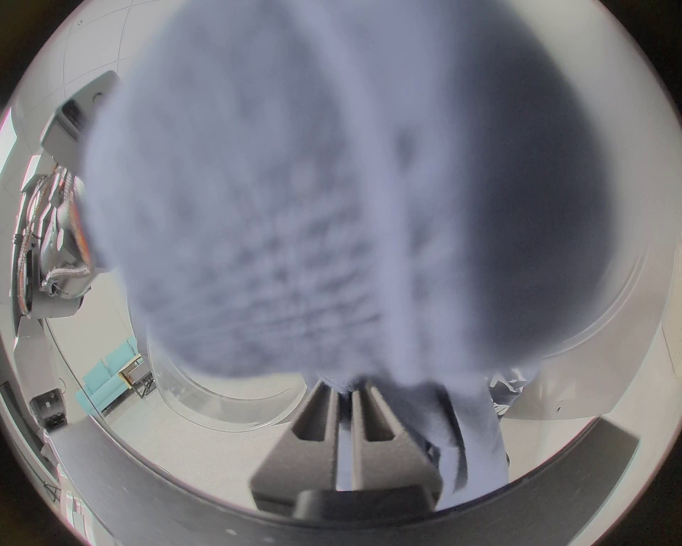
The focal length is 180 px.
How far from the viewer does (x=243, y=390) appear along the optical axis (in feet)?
0.95

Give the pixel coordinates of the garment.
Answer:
(341, 178)

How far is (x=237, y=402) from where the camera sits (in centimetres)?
27.2

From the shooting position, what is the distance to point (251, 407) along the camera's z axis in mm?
273
